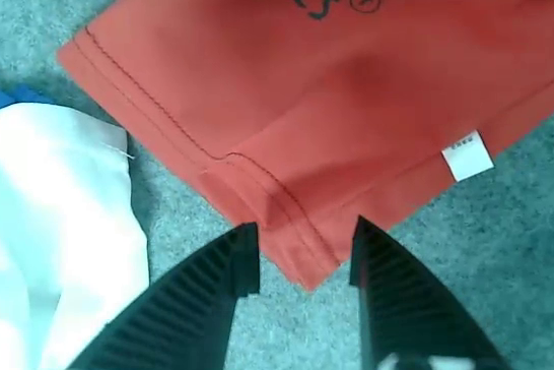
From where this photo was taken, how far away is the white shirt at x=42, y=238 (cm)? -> About 19.1 centimeters.
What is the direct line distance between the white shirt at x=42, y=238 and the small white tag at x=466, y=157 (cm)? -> Close to 17.8 centimeters.
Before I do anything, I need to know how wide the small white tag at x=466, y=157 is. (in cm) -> It's about 1.6 centimeters across.
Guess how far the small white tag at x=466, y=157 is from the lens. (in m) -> It's 0.187 meters away.
